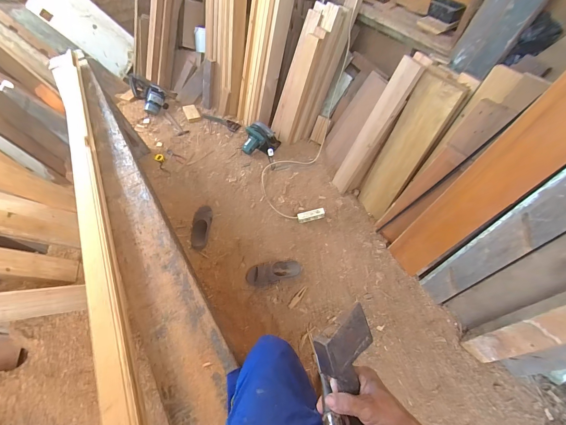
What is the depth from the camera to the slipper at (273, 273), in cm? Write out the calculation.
Edges: (245, 278), (301, 267)
Actual size across the line of sight ≈ 30.7 cm
Size in the image = √((301 − 245)² + (278 − 267)²) = 57 px
Focal length ≈ 270 px
Distance = focal length × actual size / size in the image = 270 × 30.7 / 57 = 145.4 cm
